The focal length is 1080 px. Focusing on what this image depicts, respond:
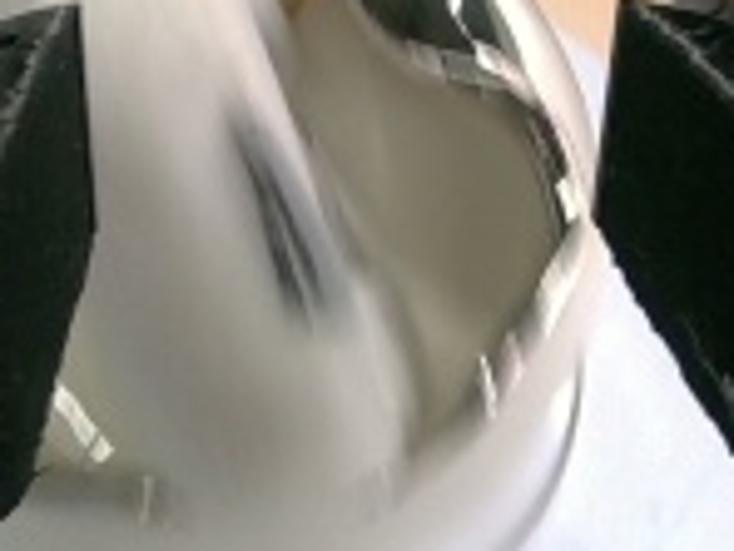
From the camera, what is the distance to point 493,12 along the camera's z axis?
17.6cm

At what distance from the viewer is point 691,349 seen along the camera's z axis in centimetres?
10.3

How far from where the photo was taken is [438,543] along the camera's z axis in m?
0.234

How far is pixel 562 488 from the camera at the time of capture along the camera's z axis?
265mm

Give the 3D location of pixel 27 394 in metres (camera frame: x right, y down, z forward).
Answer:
(-0.028, 0.010, 0.089)

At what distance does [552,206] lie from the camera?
6.70 inches

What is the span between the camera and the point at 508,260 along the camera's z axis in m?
0.172

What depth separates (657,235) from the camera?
110mm

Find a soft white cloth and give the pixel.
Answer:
(171, 52)

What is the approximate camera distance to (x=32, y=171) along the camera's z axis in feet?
0.293
